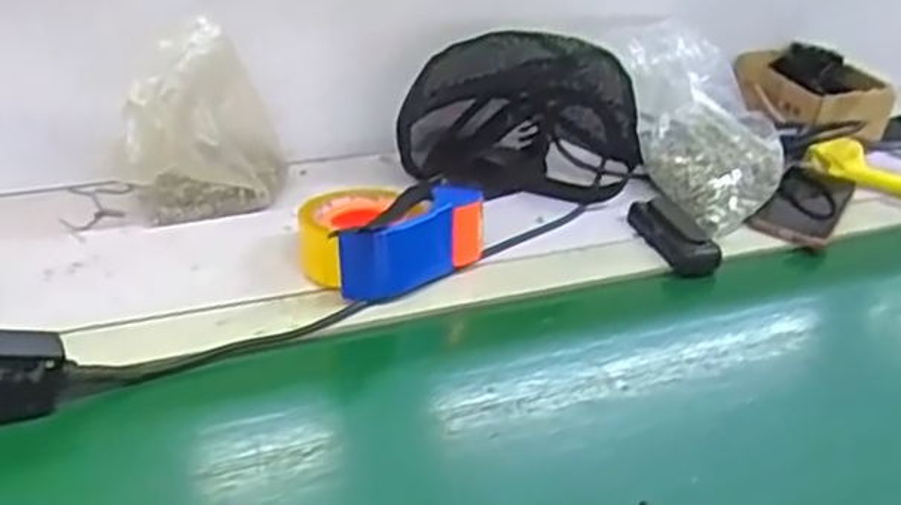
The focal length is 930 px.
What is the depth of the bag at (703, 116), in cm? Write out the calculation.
Endpoints: (608, 33), (742, 223)
Real size ~ 24.3 cm
Apparent size = sqrt((742 - 608)**2 + (223 - 33)**2) = 232 px
Distance from the camera = focal length * real size / apparent size = 930 * 24.3 / 232 = 97.4 cm
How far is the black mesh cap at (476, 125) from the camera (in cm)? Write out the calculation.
Endpoints: (361, 231), (628, 75)
Real size ~ 31.5 cm
Apparent size = sqrt((628 - 361)**2 + (231 - 75)**2) = 309 px
Distance from the camera = focal length * real size / apparent size = 930 * 31.5 / 309 = 94.8 cm
